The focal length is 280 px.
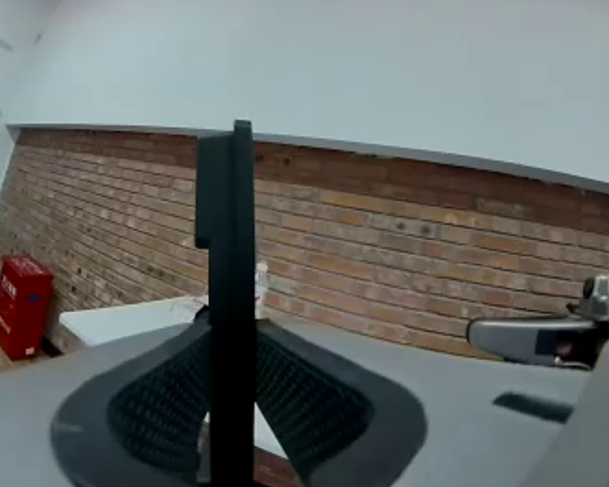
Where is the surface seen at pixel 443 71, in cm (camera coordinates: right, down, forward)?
(51.5, -56.0, 84.9)

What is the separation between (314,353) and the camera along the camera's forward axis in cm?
8.7

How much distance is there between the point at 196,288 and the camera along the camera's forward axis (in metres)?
1.101

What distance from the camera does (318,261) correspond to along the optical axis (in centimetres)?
103.5

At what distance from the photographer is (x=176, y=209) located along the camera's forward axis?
3.766 feet

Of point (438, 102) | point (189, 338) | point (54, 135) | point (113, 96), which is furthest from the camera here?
point (54, 135)

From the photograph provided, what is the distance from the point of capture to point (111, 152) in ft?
4.108

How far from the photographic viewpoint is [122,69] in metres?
1.118

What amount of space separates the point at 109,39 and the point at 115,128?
73.9 centimetres

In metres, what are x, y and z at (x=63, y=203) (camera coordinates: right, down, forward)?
(-1.469, -0.189, 1.298)

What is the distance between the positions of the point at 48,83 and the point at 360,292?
245.1 cm

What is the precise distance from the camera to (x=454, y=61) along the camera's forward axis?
841 mm

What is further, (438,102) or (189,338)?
(438,102)

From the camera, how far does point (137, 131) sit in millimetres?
1225

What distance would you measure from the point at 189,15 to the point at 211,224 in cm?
161.6

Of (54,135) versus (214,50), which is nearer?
(214,50)

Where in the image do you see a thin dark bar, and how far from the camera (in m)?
(224, 272), 0.102 m

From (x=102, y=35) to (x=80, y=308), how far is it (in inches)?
70.75
